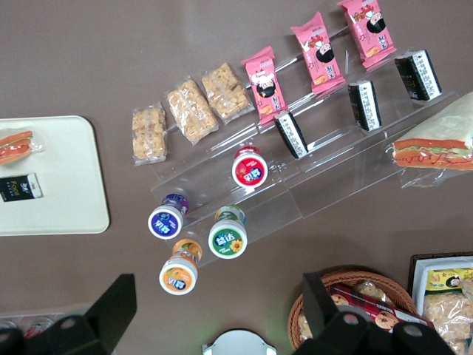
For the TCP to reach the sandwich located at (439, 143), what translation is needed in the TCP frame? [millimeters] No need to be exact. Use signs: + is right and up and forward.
266, 70, 221
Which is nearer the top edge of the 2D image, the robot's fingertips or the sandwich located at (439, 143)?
the sandwich located at (439, 143)
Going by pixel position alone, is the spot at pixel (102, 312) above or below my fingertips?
below
